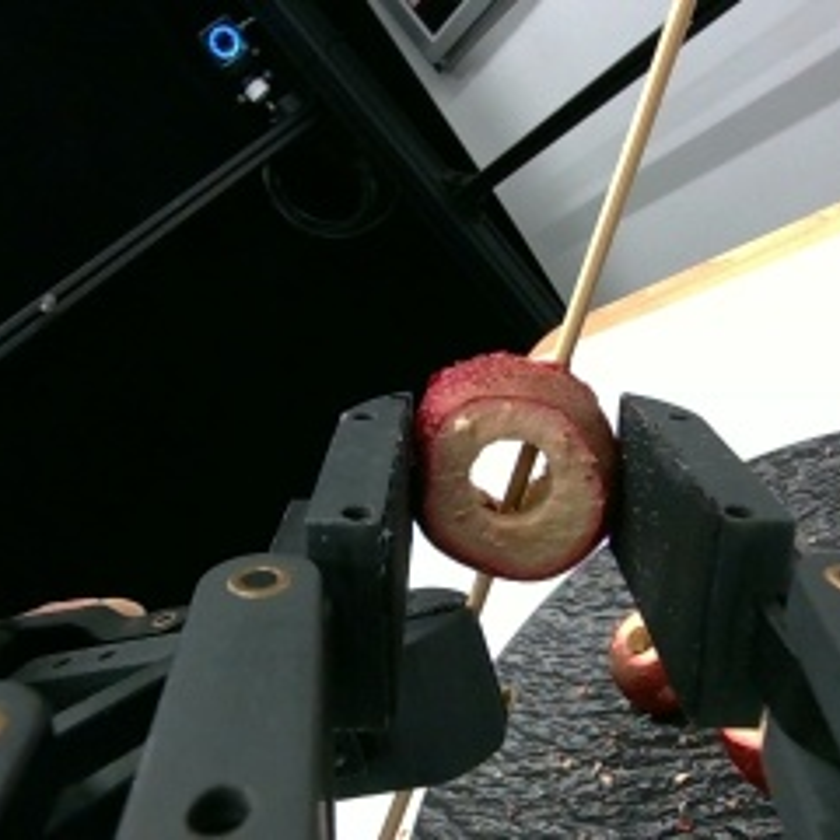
Input: Can you estimate how wide the cut red fruit at pixel (502,397) actually is? Tell me briefly.
Output: Close to 2.6 centimeters.
Input: distance camera the cut red fruit at pixel (502,397)
Answer in a sentence.
Output: The camera is 10.2 centimeters from the cut red fruit at pixel (502,397).
